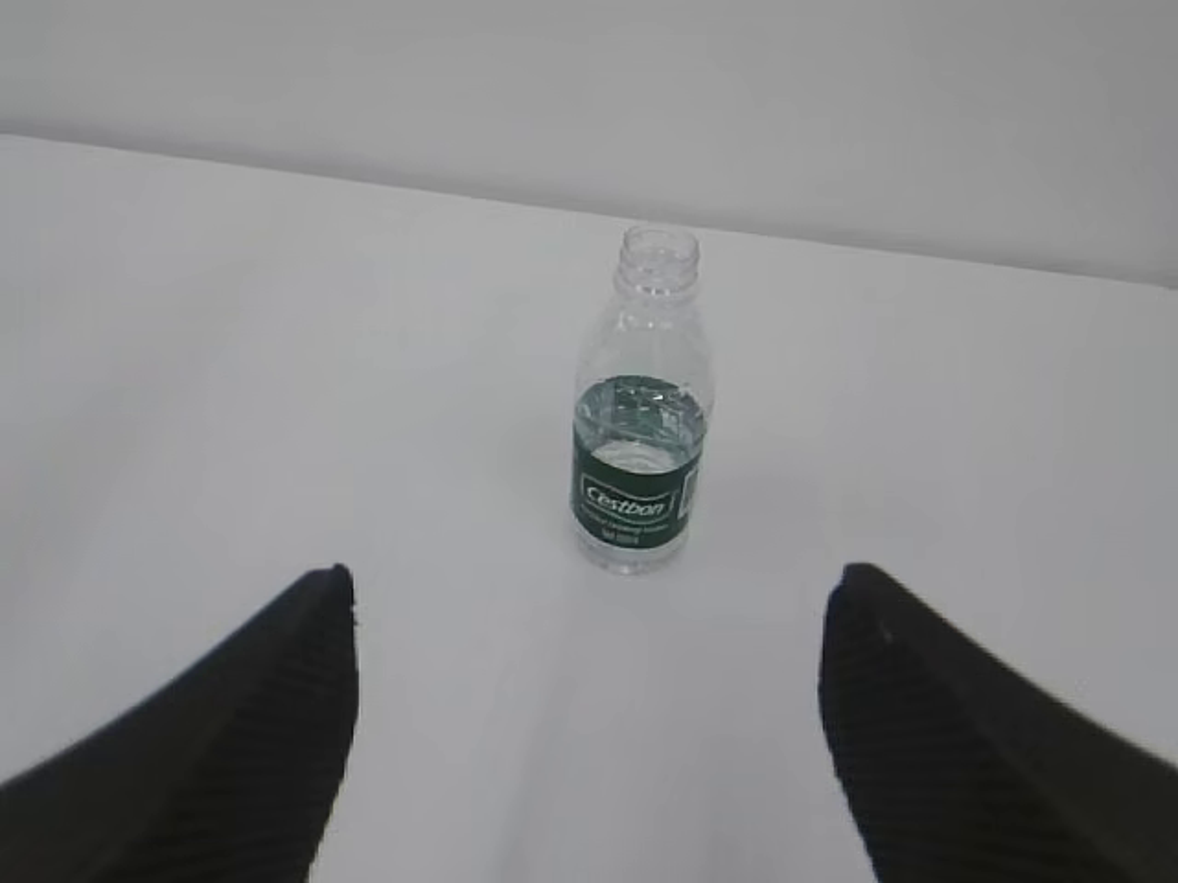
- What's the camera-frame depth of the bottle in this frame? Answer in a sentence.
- In camera coordinates, the bottle has a depth of 35.3 cm.
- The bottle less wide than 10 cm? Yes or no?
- Yes
